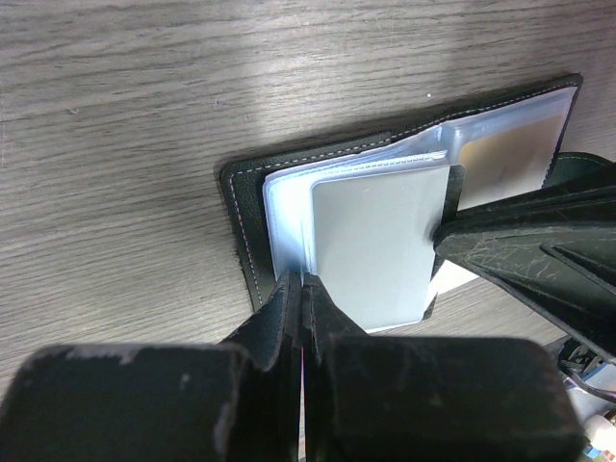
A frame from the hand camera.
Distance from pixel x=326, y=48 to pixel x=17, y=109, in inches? 3.2
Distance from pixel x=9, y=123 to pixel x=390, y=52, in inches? 4.2
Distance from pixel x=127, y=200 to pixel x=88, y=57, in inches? 1.6
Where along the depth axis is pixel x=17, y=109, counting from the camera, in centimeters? 8.9
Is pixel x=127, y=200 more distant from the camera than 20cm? No
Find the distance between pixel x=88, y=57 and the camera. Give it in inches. 3.5
